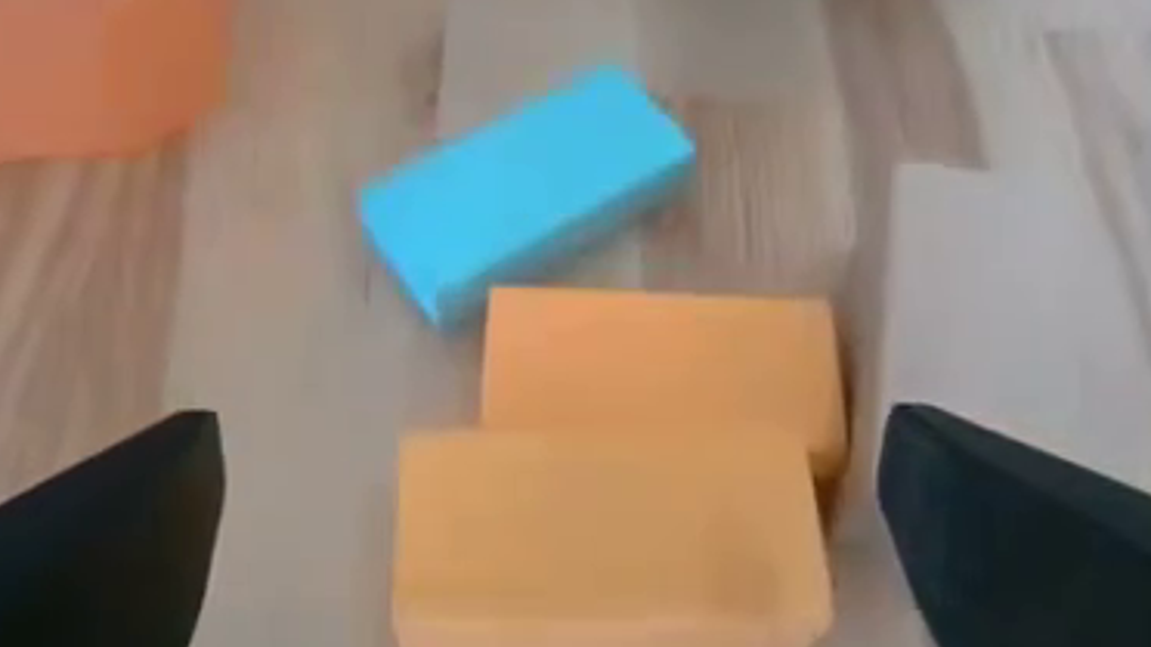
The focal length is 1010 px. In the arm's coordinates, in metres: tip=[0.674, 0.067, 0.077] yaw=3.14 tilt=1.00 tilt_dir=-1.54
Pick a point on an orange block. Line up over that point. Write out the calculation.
Orange block: pixel (611, 549)
Spot straight below the gripper: (549, 591)
Offset right in the picture ≈ 0.010 m
Offset up in the picture ≈ 0.006 m
Picture right, in the arm's axes = (cos(yaw), sin(yaw)) = (cos(3.14), sin(3.14)) = (-1.000, 0.002)
Picture up, in the arm's axes = (-sin(yaw), cos(yaw)) = (-0.002, -1.000)
Move = offset right · picture right + offset up · picture up = 0.010 · (-1.000, 0.002) + 0.006 · (-0.002, -1.000) = (-0.010, -0.006) m
Goal = tip + move = (0.674, 0.067) + (-0.010, -0.006) = (0.664, 0.061) m
Distance to move = √((-0.010)² + (-0.006)²) = 0.012 m
Lined up before the move (within 0.02 m)? 0.012 < 0.02, so yes
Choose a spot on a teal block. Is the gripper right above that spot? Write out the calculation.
Teal block: pixel (527, 187)
Spot straight below the gripper: (549, 591)
Offset right in the picture ≈ 0.000 m
Offset up in the picture ≈ 0.082 m
Picture right, in the arm's axes = (cos(yaw), sin(yaw)) = (cos(3.14), sin(3.14)) = (-1.000, 0.002)
Picture up, in the arm's axes = (-sin(yaw), cos(yaw)) = (-0.002, -1.000)
Move = offset right · picture right + offset up · picture up = 0.000 · (-1.000, 0.002) + 0.082 · (-0.002, -1.000) = (0.000, -0.082) m
Goal = tip + move = (0.674, 0.067) + (0.000, -0.082) = (0.674, -0.015) m
Distance to move = √(0.000² + (-0.082)²) = 0.082 m
Lined up (within 0.02 m)? 0.082 ≥ 0.02, so no
